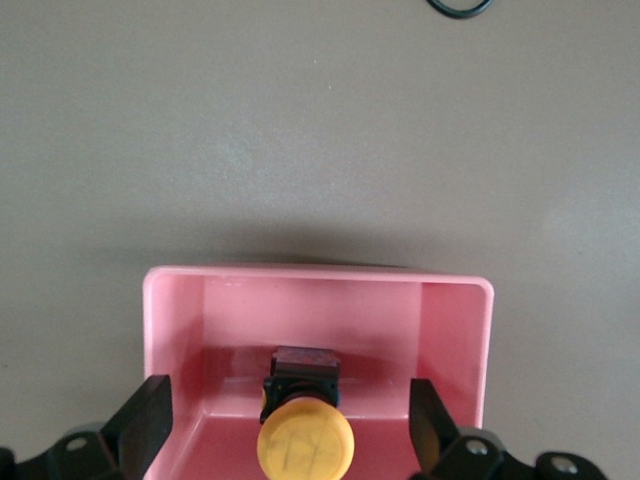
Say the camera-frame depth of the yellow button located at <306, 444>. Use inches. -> 6.2 inches
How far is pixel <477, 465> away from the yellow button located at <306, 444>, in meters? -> 0.079 meters
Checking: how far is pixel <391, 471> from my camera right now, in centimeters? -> 20.8 centimeters
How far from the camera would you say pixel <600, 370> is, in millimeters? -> 252 millimeters
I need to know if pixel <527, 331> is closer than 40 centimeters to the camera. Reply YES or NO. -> YES
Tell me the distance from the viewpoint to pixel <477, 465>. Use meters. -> 0.097 meters
